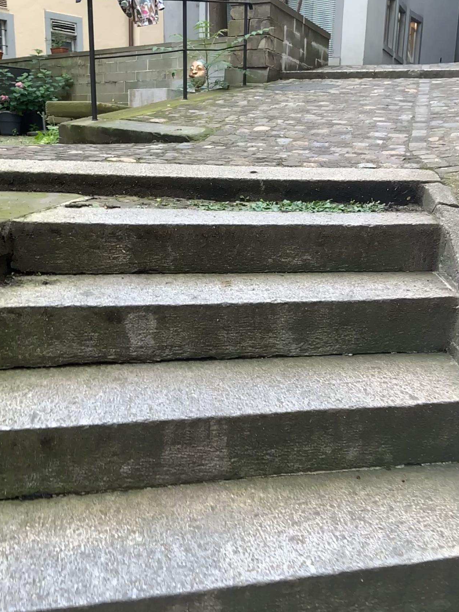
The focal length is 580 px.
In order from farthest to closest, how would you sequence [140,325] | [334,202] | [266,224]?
[334,202] → [266,224] → [140,325]

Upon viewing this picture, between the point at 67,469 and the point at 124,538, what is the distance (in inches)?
9.2

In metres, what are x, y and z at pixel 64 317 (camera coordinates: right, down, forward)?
(-0.45, 0.03, 1.59)

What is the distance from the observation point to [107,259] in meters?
1.88

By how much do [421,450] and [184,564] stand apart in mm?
703

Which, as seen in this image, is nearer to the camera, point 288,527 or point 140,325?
point 288,527

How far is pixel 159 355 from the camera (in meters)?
1.64

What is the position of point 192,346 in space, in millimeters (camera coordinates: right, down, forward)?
(-106, 117, 1660)

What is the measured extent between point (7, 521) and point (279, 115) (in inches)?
139

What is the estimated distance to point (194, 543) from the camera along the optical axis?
1.19m

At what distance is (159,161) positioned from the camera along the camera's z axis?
275 centimetres

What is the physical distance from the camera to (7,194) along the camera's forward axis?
228 cm

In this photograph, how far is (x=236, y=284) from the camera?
70.6 inches

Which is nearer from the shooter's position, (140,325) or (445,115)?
(140,325)

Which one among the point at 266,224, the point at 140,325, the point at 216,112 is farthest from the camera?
the point at 216,112

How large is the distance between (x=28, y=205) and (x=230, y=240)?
792 mm

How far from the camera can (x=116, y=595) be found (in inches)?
41.8

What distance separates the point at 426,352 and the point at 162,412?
856 mm

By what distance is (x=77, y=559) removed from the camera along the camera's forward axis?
1137 mm

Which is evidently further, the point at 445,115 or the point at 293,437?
the point at 445,115

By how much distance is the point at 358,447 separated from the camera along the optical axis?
1465mm

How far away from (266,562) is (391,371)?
2.29 ft

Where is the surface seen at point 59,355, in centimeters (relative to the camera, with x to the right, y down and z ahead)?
(-46, 13, 159)
